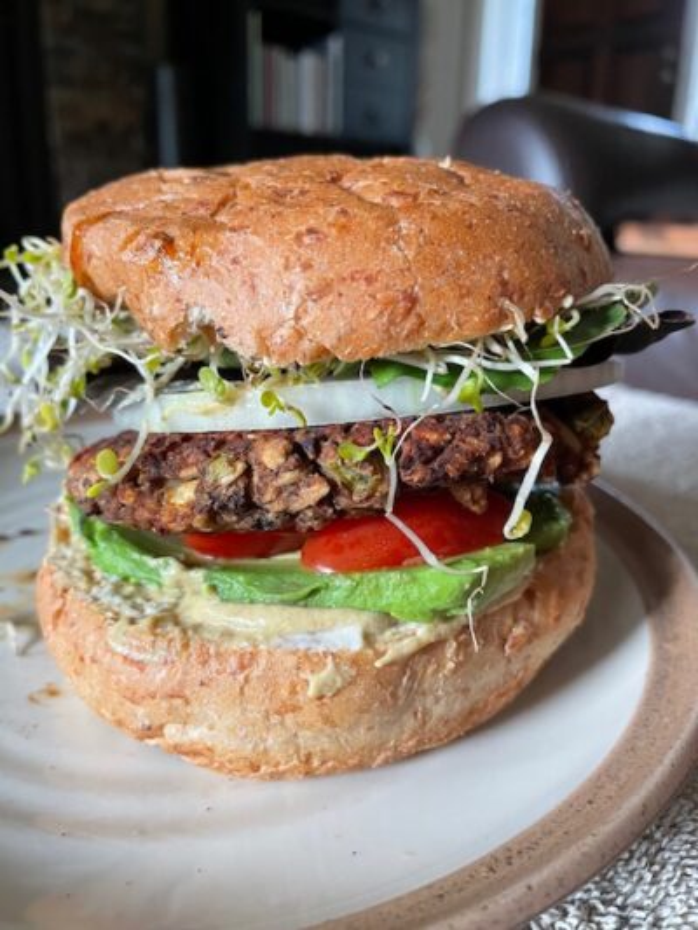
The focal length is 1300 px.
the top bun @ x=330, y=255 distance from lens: 23.9 centimetres
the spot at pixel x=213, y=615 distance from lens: 25.3 centimetres
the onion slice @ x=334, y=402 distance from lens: 24.7 centimetres
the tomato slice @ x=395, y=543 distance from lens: 25.6 centimetres
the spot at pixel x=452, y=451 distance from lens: 25.0 centimetres
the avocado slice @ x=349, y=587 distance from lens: 25.0 centimetres
